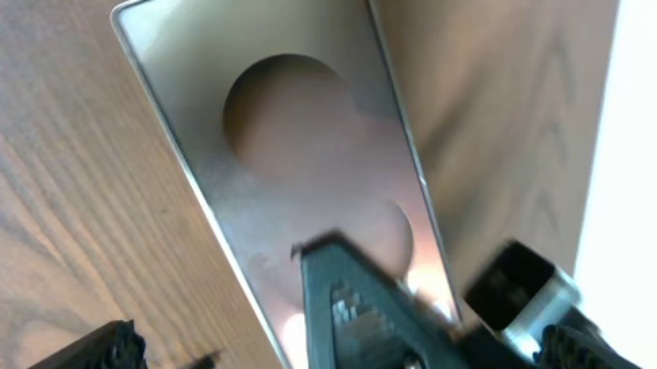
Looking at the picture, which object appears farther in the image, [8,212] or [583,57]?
[583,57]

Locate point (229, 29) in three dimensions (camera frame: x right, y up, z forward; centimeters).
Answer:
(-5.4, 8.6, 24.7)

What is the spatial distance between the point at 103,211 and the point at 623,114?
20.51 inches

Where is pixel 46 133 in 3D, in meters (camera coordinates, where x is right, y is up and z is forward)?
(-0.142, 0.026, 0.229)

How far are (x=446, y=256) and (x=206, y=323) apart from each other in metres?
0.26

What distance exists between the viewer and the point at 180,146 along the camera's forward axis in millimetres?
266

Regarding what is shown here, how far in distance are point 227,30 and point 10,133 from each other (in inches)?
4.69

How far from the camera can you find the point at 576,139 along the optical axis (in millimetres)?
489

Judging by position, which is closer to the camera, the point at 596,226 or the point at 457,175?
the point at 457,175

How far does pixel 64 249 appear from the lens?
26.0cm

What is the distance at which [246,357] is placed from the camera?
14.91 inches

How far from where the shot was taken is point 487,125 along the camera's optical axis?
397mm

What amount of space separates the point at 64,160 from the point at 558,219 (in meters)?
0.55

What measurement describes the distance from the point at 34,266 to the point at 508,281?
0.26m

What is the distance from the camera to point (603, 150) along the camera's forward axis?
52.4 centimetres

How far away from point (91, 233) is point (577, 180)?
0.53 m

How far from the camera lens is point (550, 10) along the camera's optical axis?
36.8 cm

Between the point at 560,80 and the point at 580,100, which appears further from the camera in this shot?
the point at 580,100

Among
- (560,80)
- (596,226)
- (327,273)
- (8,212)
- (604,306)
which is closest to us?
(327,273)

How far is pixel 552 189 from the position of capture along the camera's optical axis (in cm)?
51.4

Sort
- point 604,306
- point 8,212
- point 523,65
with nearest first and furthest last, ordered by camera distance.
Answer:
point 8,212 → point 523,65 → point 604,306

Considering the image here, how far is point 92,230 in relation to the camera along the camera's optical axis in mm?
263

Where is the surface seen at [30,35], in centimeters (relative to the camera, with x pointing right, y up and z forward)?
(-13.6, 6.8, 20.8)
